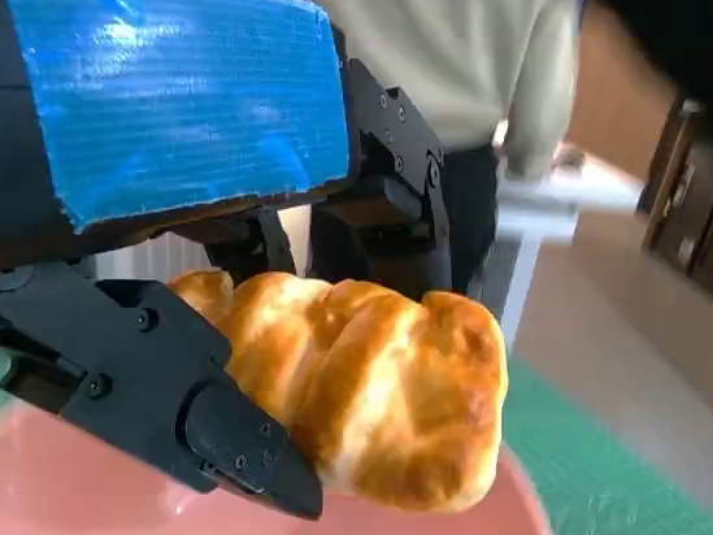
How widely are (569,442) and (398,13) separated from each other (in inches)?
20.00

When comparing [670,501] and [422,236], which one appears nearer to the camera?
[422,236]

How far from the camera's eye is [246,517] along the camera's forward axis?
0.237 metres

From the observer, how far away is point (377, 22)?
620mm

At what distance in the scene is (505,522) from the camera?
0.576 ft

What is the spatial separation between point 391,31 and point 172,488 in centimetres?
56.7

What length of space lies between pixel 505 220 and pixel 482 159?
431mm

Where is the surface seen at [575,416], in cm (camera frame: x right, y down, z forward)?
(16.7, 11.3, 38.6)

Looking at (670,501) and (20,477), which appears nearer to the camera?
(20,477)

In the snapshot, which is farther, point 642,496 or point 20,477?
point 642,496

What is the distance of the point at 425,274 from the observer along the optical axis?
0.149 metres

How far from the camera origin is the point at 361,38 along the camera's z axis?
63.0 centimetres

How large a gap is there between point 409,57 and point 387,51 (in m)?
0.029

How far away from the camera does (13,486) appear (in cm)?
17.5

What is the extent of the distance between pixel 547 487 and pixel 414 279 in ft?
0.768

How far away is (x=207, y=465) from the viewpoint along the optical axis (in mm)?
87

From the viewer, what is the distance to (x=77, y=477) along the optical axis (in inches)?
7.88

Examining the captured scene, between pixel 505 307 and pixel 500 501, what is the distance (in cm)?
116.5

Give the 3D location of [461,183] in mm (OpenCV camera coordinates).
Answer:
(147, -117, 716)

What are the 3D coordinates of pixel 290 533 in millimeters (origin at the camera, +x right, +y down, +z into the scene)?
(-31, 124, 235)

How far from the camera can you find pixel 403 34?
0.622 metres
